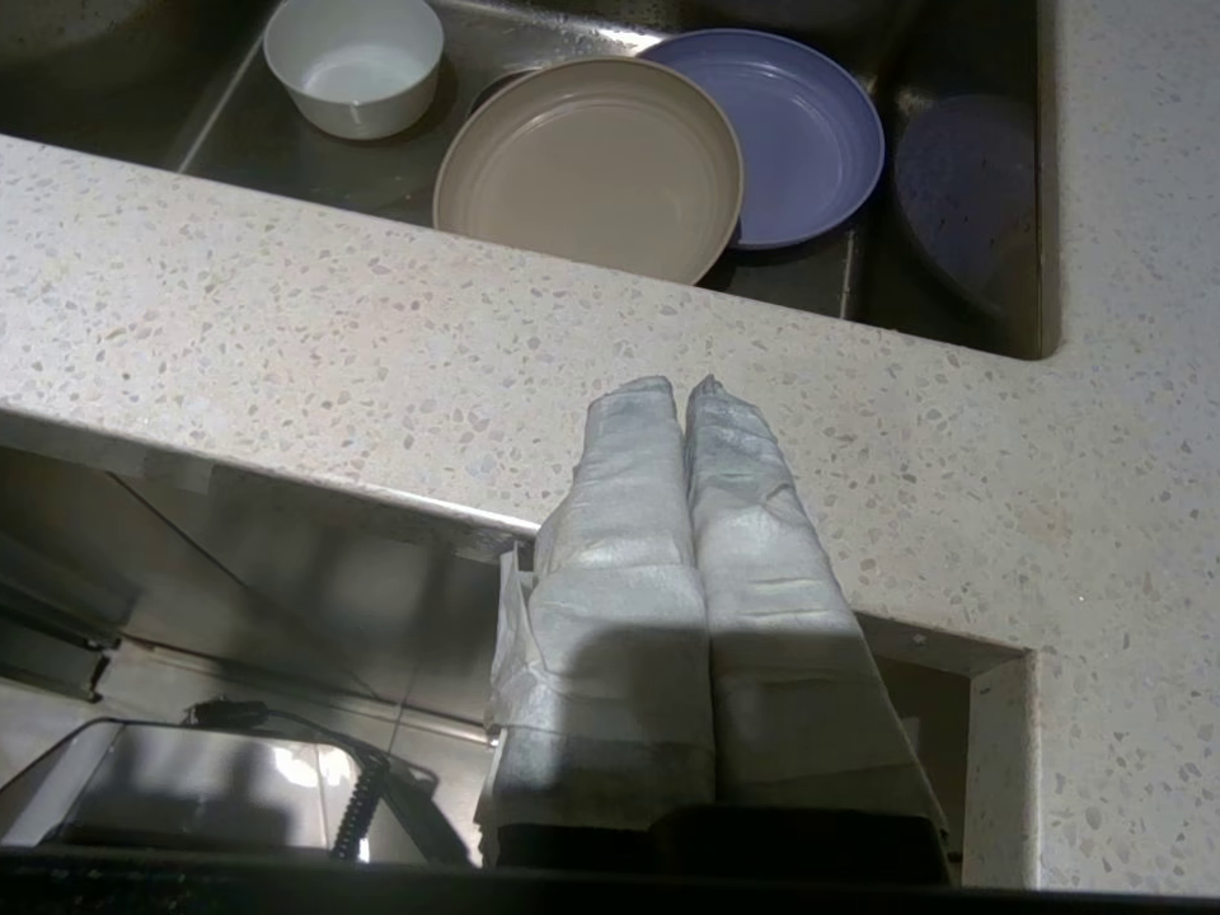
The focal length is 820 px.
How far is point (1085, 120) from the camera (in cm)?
30.5
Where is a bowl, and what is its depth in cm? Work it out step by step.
Location: (355, 64)
Edge pixels: (272, 71), (439, 71)
Size in the image = 439 - 272 = 167 px
Real size ≈ 10.9 cm
Depth = focal length * real size / size in the image = 820 * 10.9 / 167 = 53.5 cm
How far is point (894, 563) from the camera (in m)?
0.23
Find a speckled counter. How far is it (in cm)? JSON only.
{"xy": [289, 332], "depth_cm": 25.4}
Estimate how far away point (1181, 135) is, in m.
0.31
